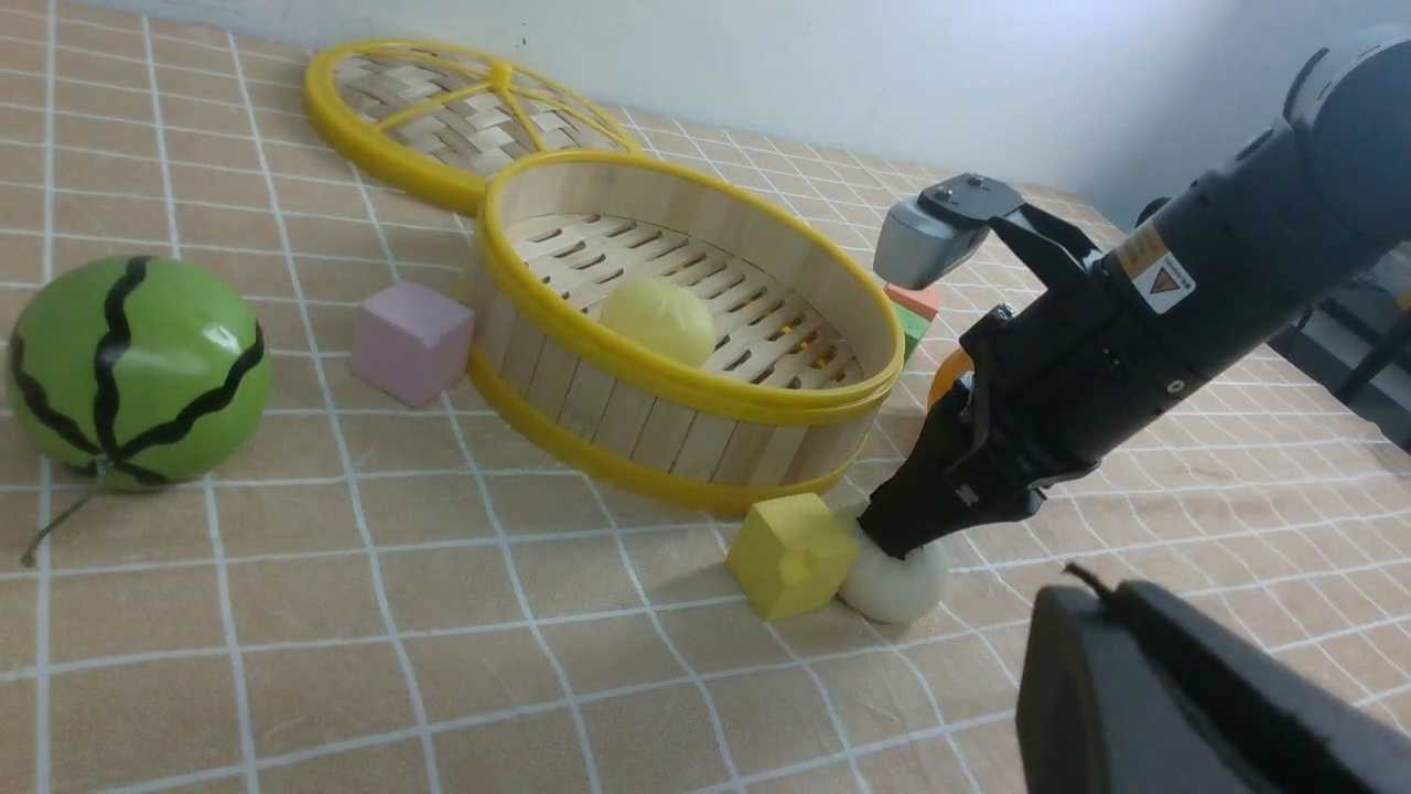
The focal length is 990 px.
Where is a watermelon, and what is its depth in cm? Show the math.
Location: (139, 356)
Edge pixels: (113, 258), (162, 486)
Size in pixels = √((162 - 113)² + (486 - 258)²) = 233 px
Real size ≈ 7.2 cm
Distance from the camera = focal length × real size / size in pixels = 990 × 7.2 / 233 = 30.6 cm
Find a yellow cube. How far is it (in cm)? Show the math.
Location: (790, 555)
Edge pixels: (749, 510), (827, 601)
Size in pixels = √((827 - 749)² + (601 - 510)²) = 120 px
Real size ≈ 5.0 cm
Distance from the camera = focal length × real size / size in pixels = 990 × 5.0 / 120 = 41.2 cm
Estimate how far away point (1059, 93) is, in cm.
104.0
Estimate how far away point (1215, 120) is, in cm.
118.1
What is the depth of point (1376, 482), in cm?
76.8
